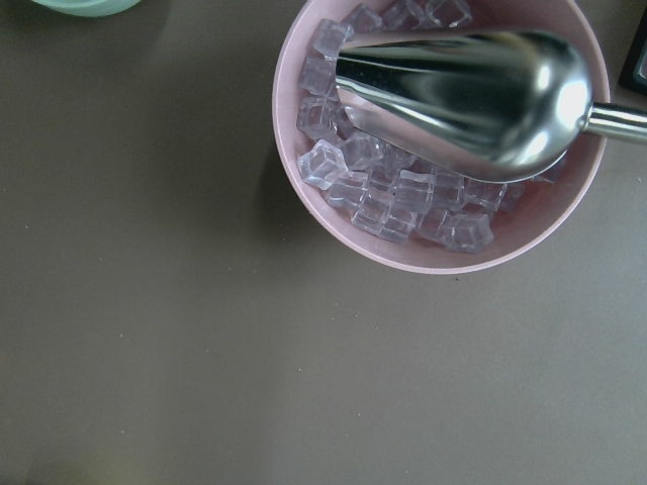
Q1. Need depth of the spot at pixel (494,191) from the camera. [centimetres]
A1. 30.6 centimetres.

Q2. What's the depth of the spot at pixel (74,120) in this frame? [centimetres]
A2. 37.7 centimetres.

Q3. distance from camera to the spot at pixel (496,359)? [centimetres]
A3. 37.4 centimetres.

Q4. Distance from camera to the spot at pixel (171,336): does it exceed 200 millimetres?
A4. Yes.

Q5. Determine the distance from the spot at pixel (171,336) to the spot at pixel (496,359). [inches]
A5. 10.3 inches.

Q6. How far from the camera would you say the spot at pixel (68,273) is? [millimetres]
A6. 378 millimetres.

